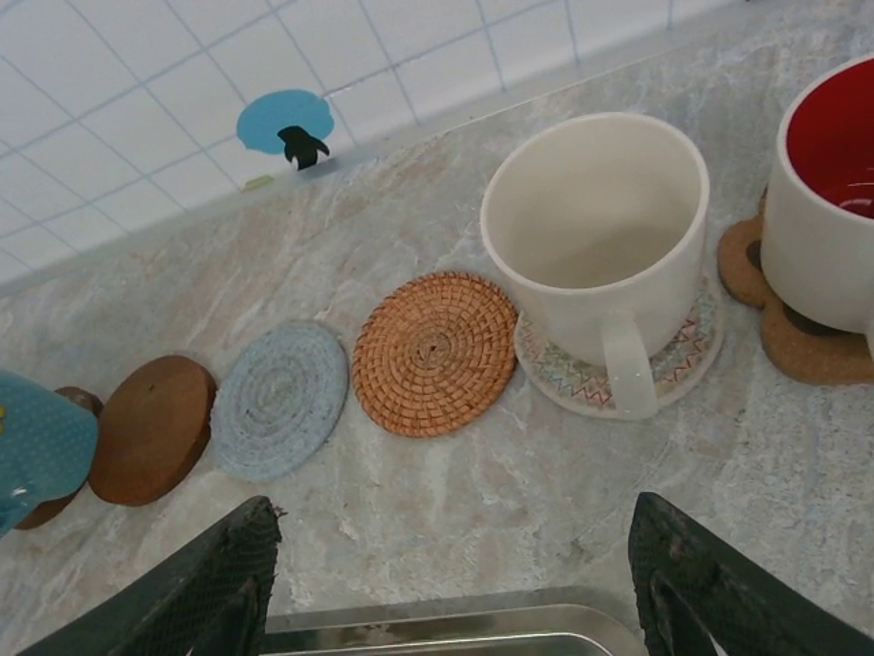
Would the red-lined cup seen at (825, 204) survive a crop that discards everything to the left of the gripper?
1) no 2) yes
2
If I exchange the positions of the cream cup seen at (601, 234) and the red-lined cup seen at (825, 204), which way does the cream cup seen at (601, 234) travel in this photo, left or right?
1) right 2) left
1
